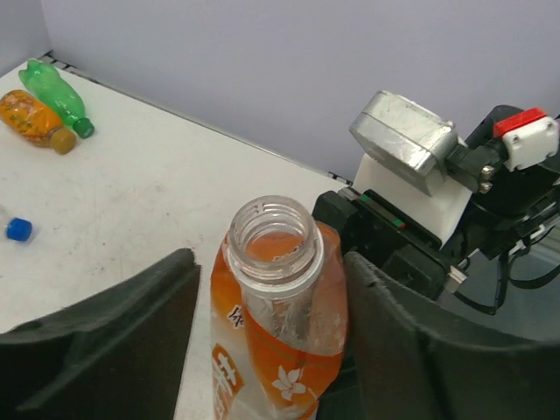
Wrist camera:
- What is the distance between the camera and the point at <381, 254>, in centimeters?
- 20.2 centimeters or so.
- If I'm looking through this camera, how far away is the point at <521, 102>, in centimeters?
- About 61.1 centimeters from the camera.
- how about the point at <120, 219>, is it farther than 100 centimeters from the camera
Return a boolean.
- False
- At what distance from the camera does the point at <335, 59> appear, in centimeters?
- The camera is 64.0 centimeters from the point at <335, 59>.
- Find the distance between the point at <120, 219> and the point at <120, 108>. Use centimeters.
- Approximately 25.8 centimeters.
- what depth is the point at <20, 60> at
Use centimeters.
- Close to 74.0 centimeters.
